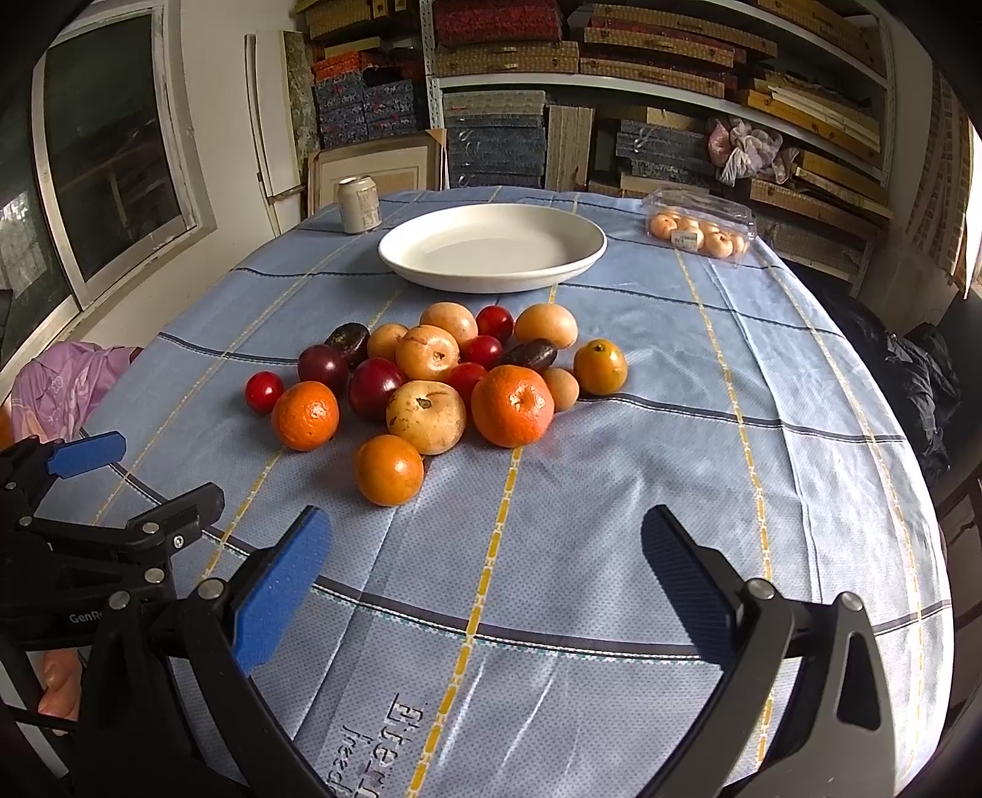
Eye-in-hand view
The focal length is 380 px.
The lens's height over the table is eighteen centimetres.
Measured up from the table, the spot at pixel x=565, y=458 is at zero centimetres.
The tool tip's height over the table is seven centimetres.
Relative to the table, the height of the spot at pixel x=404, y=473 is three centimetres.
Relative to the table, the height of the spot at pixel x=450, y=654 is zero centimetres.
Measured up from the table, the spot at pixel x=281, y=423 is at three centimetres.
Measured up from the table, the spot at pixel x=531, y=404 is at three centimetres.
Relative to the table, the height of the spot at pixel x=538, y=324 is three centimetres.
